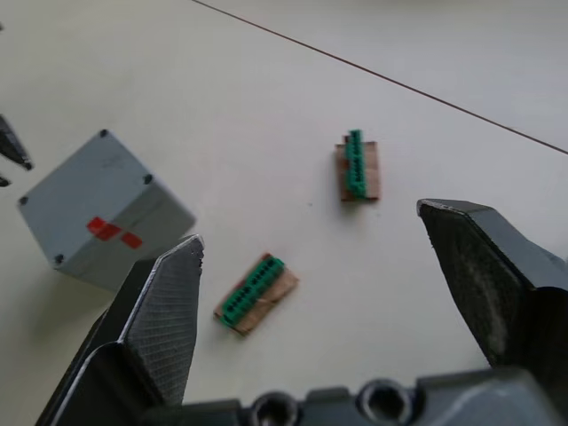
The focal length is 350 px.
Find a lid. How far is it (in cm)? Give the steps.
Location: (84, 182)
Endpoints: (36, 237), (130, 153)
Size in the image = sqrt((130 - 36)**2 + (237 - 153)**2) = 126 px
Actual size ~ 6.9 cm
Distance = focal length * actual size / size in the image = 350 * 6.9 / 126 = 19.2 cm
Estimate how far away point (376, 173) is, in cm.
22.4
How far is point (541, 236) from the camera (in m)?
0.192
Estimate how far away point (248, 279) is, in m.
0.201
